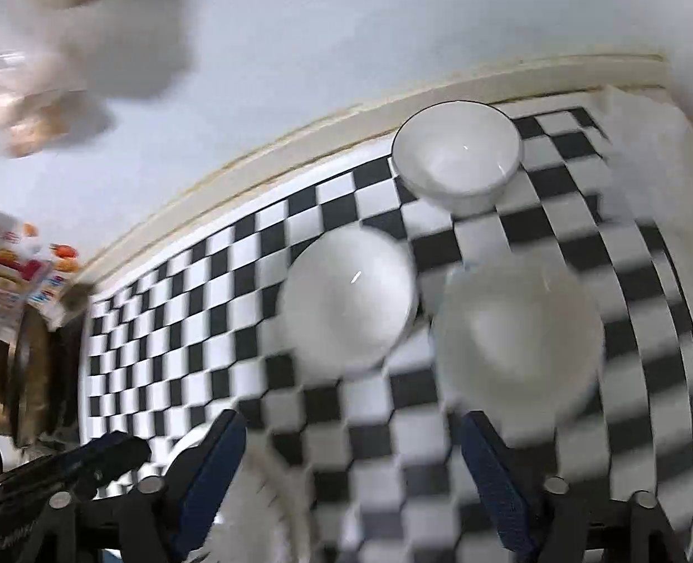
So how far is the surface at column 177, row 179 from the surface at column 459, row 47? Use inches.
15.0 inches
How much distance lies between the surface at column 325, row 72 and the surface at column 287, row 77, point to point? Use inches.
Close to 1.5 inches.
i need the depth for the surface at column 194, row 47
Use inches.
The camera is 9.6 inches from the surface at column 194, row 47.
